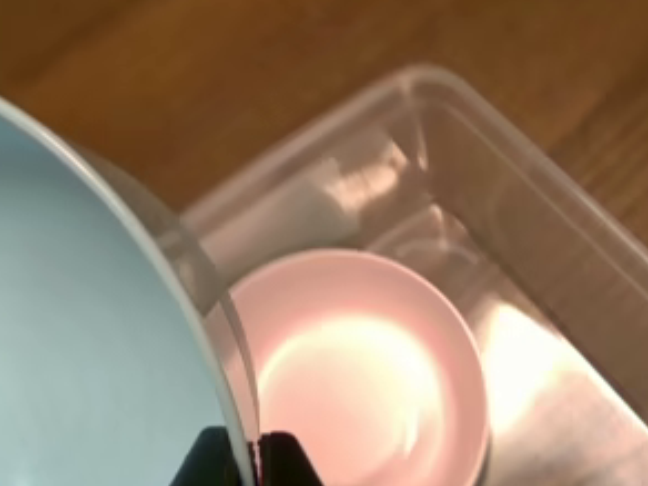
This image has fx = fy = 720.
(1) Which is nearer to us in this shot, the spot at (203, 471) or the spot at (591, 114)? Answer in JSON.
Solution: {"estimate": "spot at (203, 471)"}
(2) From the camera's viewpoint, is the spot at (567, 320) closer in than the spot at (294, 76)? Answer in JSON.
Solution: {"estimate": true}
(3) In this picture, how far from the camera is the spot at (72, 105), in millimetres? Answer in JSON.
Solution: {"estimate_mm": 444}
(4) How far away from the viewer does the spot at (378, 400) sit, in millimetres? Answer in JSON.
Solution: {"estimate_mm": 309}
